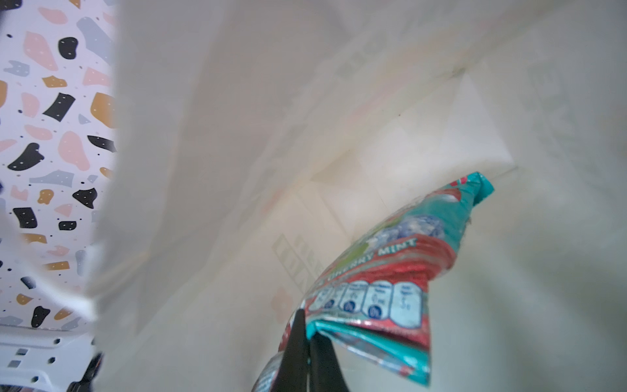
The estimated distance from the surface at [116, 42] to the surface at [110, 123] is 28.0cm.
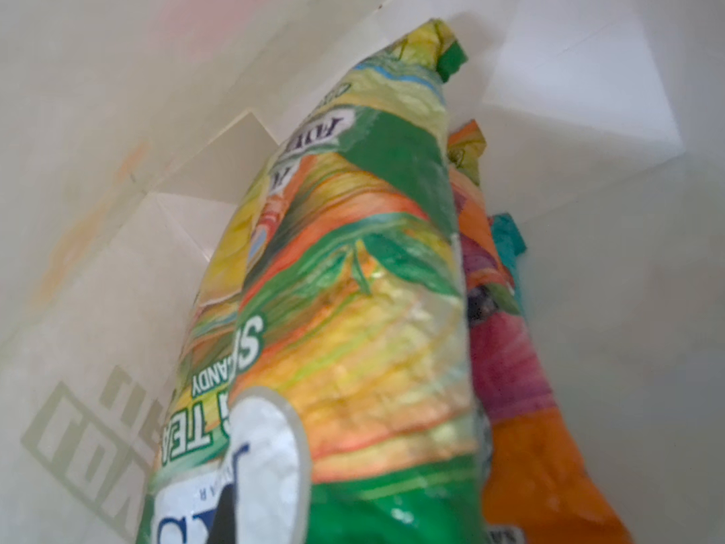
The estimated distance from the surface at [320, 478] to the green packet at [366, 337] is 2.0cm.
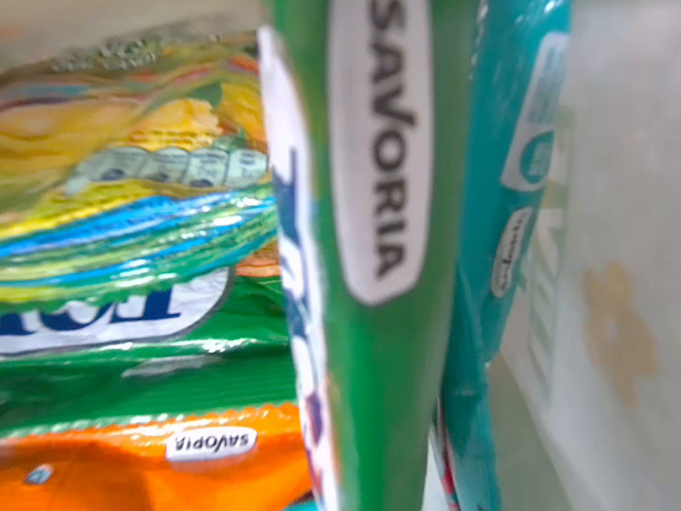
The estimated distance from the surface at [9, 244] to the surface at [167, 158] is 4.0cm.
